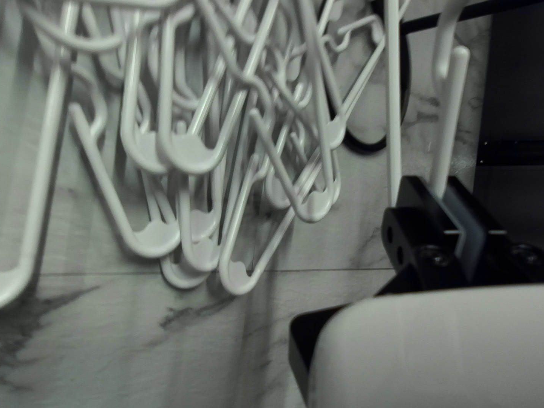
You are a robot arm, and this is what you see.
Estimate the camera's range to the surface at x=464, y=239.
(a) 11.9 cm
(b) 24.9 cm
(c) 52.0 cm
(d) 108.7 cm
a
Quick one: depth of the surface at x=475, y=220?
(a) 32.7 cm
(b) 19.9 cm
(c) 7.4 cm
(d) 12.2 cm
d
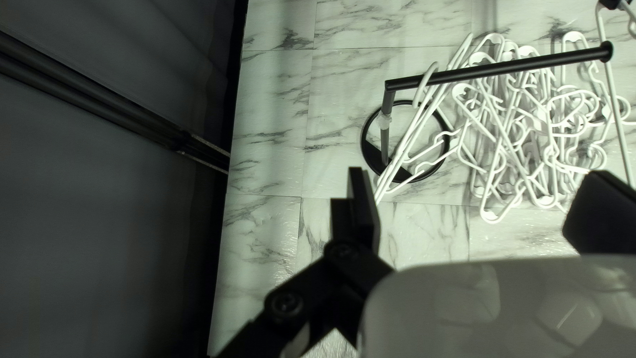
Estimate the camera's range to the surface at x=525, y=337.
(a) 10.6 cm
(b) 4.3 cm
(c) 6.7 cm
(d) 2.7 cm
c
Quick one: depth of the surface at x=378, y=108?
(a) 34.7 cm
(b) 70.5 cm
b
